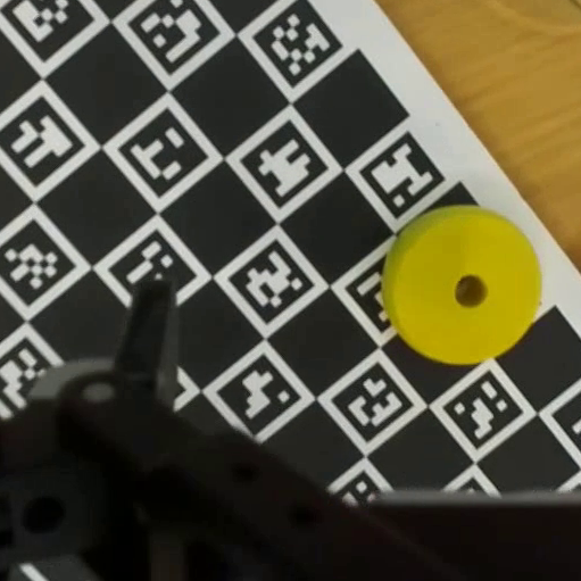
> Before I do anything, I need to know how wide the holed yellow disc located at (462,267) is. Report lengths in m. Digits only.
0.037
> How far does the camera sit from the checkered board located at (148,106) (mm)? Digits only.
190
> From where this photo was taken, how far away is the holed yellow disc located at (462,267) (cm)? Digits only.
19.1
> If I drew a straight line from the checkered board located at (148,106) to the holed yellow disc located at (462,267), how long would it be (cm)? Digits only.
8.0
